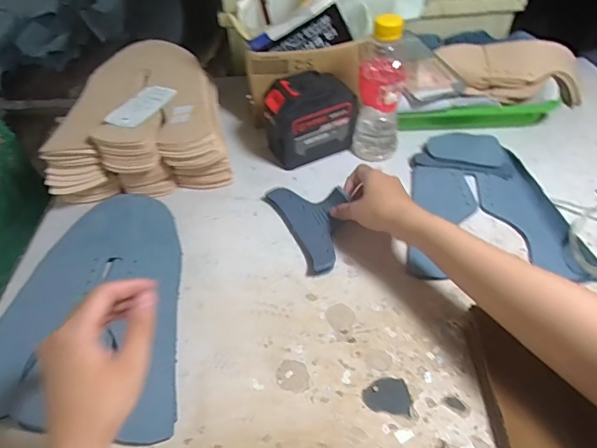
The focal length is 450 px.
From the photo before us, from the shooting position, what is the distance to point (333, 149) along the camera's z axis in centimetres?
64.7

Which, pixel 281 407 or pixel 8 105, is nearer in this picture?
pixel 281 407

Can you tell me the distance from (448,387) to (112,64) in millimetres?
612

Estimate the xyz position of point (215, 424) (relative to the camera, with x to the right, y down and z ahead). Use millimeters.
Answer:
(-75, 181, 403)

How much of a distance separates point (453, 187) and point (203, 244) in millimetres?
326

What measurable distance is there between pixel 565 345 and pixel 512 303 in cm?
4.5

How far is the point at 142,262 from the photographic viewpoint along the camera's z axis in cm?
51.6

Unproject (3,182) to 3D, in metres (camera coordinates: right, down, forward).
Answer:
(-0.675, -0.094, 0.989)

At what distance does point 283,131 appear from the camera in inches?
23.23

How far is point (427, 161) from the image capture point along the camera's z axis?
0.626m

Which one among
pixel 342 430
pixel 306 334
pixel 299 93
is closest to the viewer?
pixel 342 430

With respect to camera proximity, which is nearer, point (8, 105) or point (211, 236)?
point (211, 236)

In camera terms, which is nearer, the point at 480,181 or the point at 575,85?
the point at 480,181

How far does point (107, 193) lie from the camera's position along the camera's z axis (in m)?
0.602

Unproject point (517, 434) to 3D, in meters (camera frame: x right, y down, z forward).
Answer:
(0.173, 0.167, 0.371)

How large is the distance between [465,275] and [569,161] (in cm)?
32.7

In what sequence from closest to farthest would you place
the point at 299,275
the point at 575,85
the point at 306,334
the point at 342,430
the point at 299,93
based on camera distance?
the point at 342,430 → the point at 306,334 → the point at 299,275 → the point at 299,93 → the point at 575,85

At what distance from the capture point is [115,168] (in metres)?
0.560

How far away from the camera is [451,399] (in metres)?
0.417

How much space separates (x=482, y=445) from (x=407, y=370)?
3.30 inches

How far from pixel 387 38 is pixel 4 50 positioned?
1252mm

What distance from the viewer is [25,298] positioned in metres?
0.491

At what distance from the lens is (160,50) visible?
0.671m
